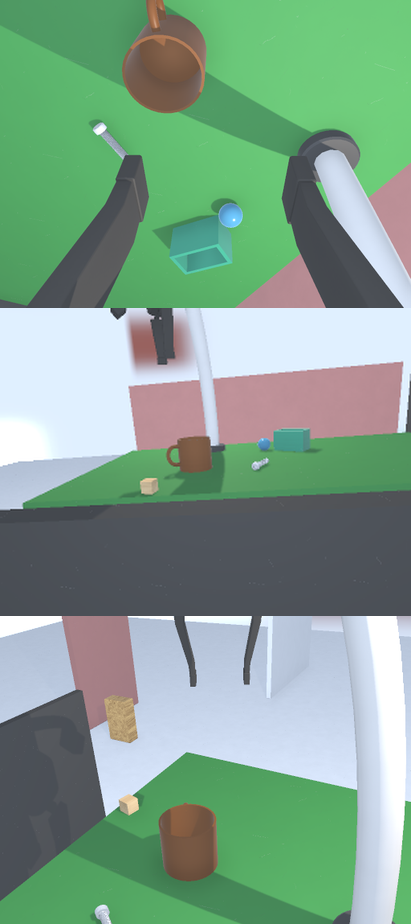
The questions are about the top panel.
Let me know how far beyond the mug at [165, 62] the bin at [199, 241] sits along the viewing direction. (in inches)

6.0in

Let me know how far beyond point [242, 177] point [222, 307] sits along the viewing direction. (in inches)

10.9in

Can you tell me which is farther away, point [64, 51] or the ball at [230, 215]?

The ball at [230, 215]

Work out which of point [161, 221] and the bolt at [109, 139] is closer to the camera.

The bolt at [109, 139]

Check whether point [306, 20] lies at a greater depth than point [17, 231].

No

Estimate how far from the lens point [356, 87] is. (in inches)

16.1in

